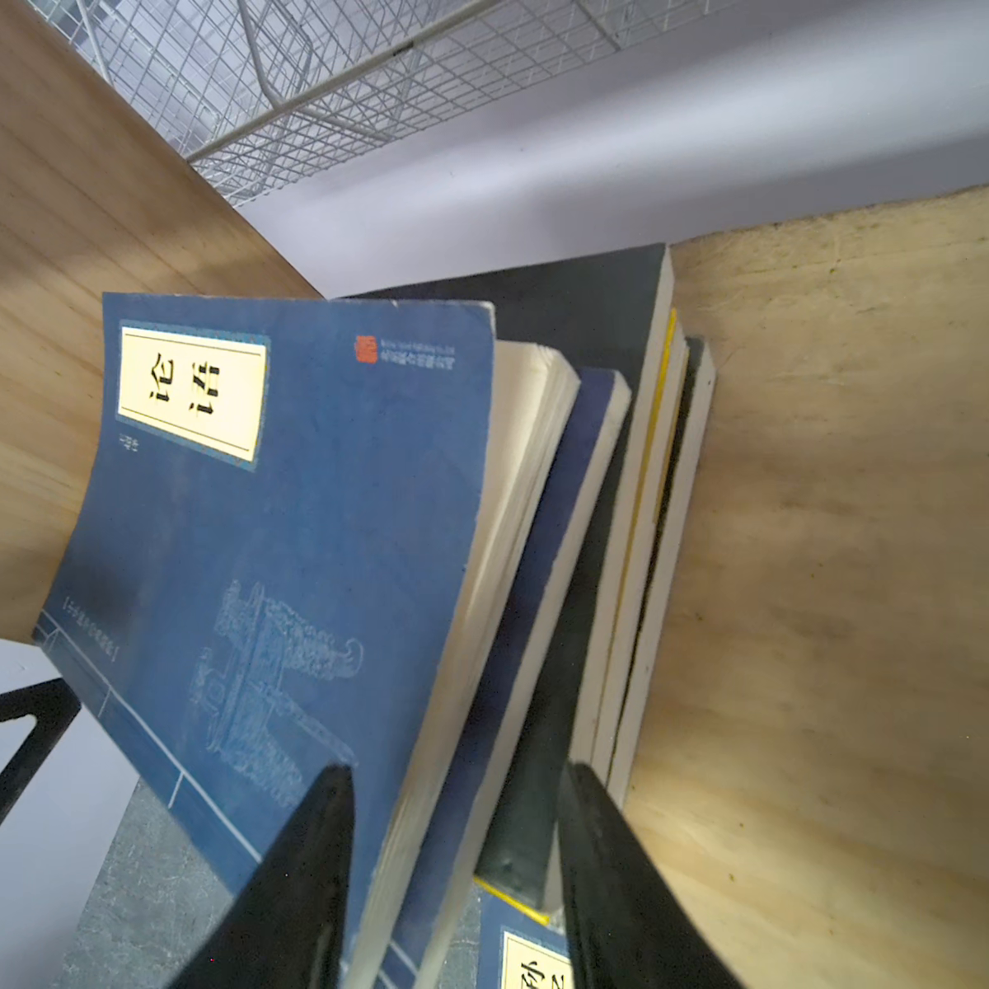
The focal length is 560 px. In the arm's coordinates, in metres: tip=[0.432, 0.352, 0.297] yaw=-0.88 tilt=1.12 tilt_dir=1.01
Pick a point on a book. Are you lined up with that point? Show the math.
Book: at (283, 585)
Going straight down, the gripper lands at: (511, 801)
Offset right in the picture ~ -0.045 m
Offset up in the picture ~ 0.044 m
Picture right, in the arm's axes = (cos(yaw), sin(yaw)) = (cos(-0.88), sin(-0.88)) = (0.637, -0.771)
Picture up, in the arm's axes = (-sin(yaw), cos(yaw)) = (0.771, 0.637)
Move = offset right * picture right + offset up * picture up = -0.045 * (0.637, -0.771) + 0.044 * (0.771, 0.637) = (0.005, 0.063) m
Target = tip + move = (0.432, 0.352) + (0.005, 0.063) = (0.437, 0.415) m
Distance to move = sqrt(0.005**2 + 0.063**2) = 0.063 m
Lined up (within 0.02 m)? 0.063 >= 0.02, so no
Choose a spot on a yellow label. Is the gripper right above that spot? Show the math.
Yellow label: at (189, 379)
Going straight down, the gripper lands at: (511, 801)
Offset right in the picture ~ -0.086 m
Offset up in the picture ~ 0.113 m
Picture right, in the arm's axes = (cos(yaw), sin(yaw)) = (cos(-0.88), sin(-0.88)) = (0.637, -0.771)
Picture up, in the arm's axes = (-sin(yaw), cos(yaw)) = (0.771, 0.637)
Move = offset right * picture right + offset up * picture up = -0.086 * (0.637, -0.771) + 0.113 * (0.771, 0.637) = (0.032, 0.138) m
Target = tip + move = (0.432, 0.352) + (0.032, 0.138) = (0.464, 0.490) m
Distance to move = sqrt(0.032**2 + 0.138**2) = 0.142 m
Lined up (within 0.02 m)? 0.142 >= 0.02, so no
